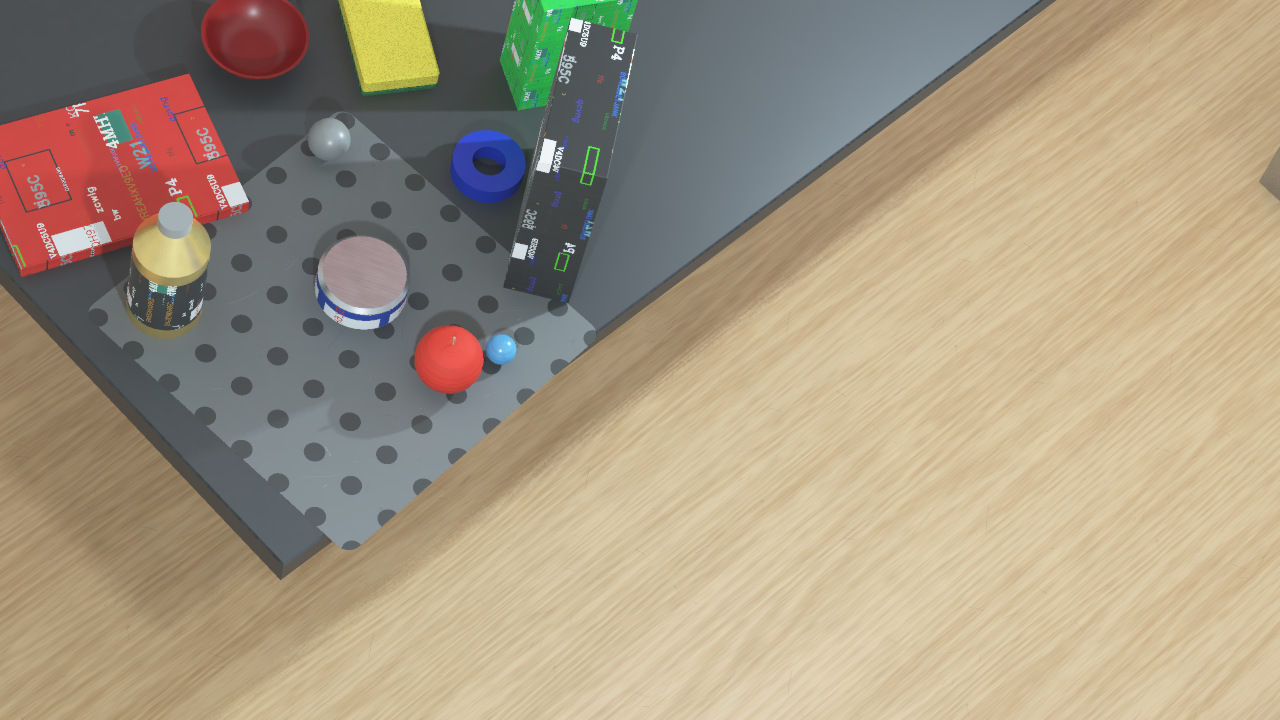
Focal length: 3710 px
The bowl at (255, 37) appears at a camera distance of 3.53m.
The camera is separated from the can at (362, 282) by 3.37m.
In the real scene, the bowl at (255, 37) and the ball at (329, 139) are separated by 0.15m, point to point.
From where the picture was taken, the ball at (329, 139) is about 3.44m away.
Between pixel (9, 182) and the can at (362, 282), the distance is 0.34m.
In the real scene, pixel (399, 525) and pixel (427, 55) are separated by 0.77m, point to point.
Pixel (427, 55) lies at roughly 3.53m from the camera.
